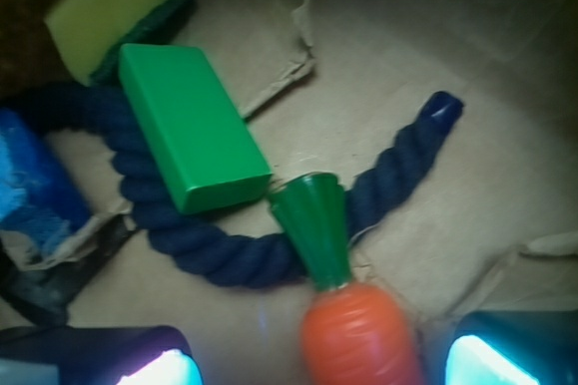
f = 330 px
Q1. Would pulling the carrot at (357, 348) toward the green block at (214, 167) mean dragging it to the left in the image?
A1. Yes

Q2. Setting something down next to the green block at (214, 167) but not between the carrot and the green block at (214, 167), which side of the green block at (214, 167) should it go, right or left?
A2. Left

